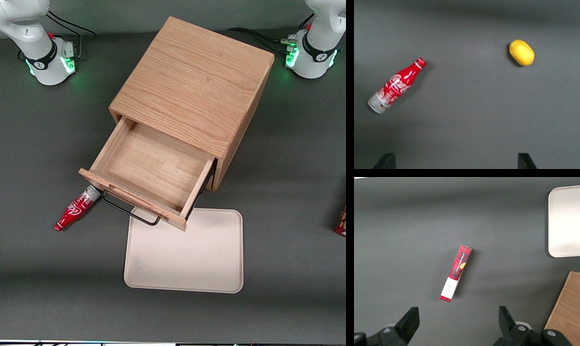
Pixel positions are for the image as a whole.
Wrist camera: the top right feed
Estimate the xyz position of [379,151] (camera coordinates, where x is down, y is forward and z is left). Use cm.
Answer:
(19.9, 61.6, 26.2)

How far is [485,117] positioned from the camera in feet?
2.079

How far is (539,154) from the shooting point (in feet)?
2.151

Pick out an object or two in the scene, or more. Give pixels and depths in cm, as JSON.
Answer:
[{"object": "red bottle", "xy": [396, 86], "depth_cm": 55.6}]

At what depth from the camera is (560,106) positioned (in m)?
0.650

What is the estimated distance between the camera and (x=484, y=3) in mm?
610

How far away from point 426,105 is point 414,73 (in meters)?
0.108

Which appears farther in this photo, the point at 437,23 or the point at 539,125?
the point at 539,125

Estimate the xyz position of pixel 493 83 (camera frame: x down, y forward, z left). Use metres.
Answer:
(-0.002, 0.629, -0.080)

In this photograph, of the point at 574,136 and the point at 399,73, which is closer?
the point at 399,73

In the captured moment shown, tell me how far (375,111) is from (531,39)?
51.1cm

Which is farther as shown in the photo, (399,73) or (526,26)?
(526,26)

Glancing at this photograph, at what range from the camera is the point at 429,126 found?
622 mm

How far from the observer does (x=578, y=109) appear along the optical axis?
656 mm

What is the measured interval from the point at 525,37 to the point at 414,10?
33.8cm

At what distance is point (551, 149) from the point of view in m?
0.658

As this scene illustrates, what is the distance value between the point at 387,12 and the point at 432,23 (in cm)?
13.2

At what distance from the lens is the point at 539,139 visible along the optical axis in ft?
2.140
